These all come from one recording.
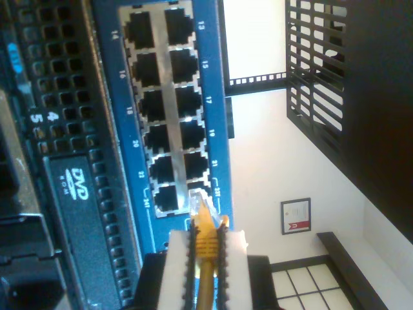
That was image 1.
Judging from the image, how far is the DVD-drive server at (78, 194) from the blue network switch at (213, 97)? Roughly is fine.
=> 6cm
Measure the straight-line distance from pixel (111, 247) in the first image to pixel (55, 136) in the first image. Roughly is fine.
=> 5cm
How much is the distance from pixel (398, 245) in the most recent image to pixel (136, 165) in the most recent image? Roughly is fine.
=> 378cm
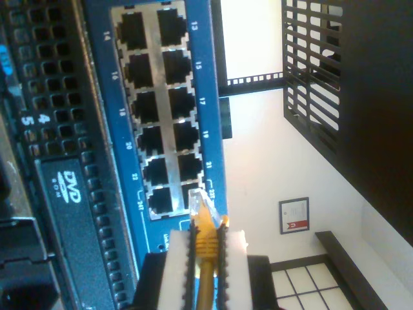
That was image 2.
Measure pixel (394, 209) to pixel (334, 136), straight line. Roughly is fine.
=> 12cm
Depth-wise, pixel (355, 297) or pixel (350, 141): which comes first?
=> pixel (350, 141)
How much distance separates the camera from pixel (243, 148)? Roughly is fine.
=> 348cm
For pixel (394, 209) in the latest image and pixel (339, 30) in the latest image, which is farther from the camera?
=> pixel (339, 30) in the latest image
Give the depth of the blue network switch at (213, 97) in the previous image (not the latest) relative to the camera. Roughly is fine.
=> 15cm
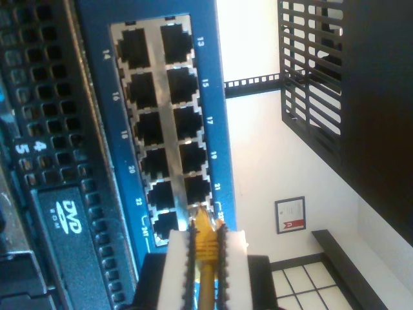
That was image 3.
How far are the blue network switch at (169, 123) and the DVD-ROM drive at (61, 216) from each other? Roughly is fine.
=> 5cm
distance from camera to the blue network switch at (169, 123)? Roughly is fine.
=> 14cm
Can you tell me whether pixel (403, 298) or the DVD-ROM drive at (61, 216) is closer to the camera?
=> the DVD-ROM drive at (61, 216)
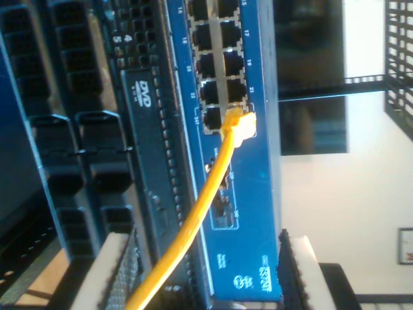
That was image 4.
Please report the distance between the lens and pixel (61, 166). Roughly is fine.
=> 22cm
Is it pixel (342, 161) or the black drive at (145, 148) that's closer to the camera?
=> the black drive at (145, 148)
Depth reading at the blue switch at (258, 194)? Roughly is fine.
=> 22cm
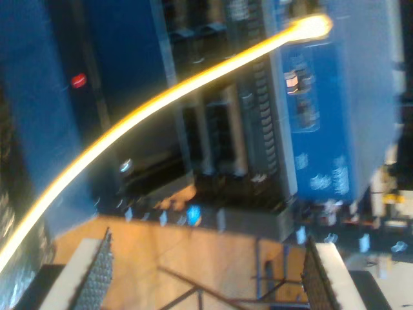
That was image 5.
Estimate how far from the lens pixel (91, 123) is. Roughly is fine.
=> 38cm
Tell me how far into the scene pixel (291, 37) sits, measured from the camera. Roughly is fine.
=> 25cm
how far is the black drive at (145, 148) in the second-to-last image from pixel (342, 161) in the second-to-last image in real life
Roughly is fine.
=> 323cm
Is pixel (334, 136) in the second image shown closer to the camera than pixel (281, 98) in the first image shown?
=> yes
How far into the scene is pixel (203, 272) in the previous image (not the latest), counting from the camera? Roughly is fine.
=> 24cm
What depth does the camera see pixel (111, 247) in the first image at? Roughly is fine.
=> 16cm
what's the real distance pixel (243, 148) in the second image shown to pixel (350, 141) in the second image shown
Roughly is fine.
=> 309cm
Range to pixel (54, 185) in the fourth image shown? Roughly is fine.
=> 23cm
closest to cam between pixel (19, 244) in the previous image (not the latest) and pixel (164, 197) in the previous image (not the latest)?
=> pixel (164, 197) in the previous image (not the latest)
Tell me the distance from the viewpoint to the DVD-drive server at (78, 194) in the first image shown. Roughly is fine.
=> 15cm
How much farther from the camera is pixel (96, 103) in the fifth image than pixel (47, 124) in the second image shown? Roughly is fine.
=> 24cm
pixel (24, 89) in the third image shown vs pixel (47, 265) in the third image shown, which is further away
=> pixel (47, 265) in the third image shown
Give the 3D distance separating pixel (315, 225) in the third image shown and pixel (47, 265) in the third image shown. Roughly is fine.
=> 437cm
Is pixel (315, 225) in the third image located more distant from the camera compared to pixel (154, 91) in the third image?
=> yes
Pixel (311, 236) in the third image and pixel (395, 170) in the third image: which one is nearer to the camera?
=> pixel (395, 170) in the third image
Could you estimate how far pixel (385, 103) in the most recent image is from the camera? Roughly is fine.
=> 35cm
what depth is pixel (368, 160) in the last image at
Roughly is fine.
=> 30cm
